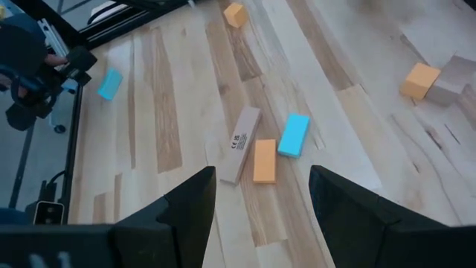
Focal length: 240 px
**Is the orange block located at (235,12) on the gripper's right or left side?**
left

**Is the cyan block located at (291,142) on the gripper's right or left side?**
right

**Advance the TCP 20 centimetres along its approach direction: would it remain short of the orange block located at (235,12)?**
Yes

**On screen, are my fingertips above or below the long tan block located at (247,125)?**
Below

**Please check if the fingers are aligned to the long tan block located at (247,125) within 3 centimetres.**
No

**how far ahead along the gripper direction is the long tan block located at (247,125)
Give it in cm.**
25.9

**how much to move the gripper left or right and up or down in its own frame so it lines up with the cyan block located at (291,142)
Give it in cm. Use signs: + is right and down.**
[6.1, 7.1]

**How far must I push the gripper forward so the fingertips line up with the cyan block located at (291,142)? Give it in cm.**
21.8

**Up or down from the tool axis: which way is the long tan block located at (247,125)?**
down

